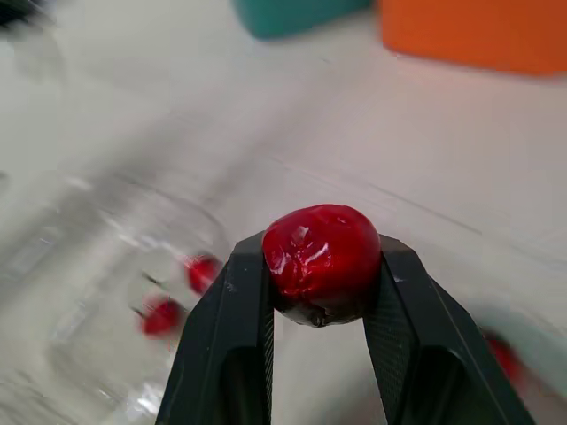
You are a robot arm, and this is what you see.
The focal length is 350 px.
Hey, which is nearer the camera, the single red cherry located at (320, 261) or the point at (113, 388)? the single red cherry located at (320, 261)
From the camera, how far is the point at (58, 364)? approximately 25.9 cm
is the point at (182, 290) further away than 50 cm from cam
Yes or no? no
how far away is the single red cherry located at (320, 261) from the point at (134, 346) approximately 23.9 cm
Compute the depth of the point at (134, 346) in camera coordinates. approximately 25.7 cm
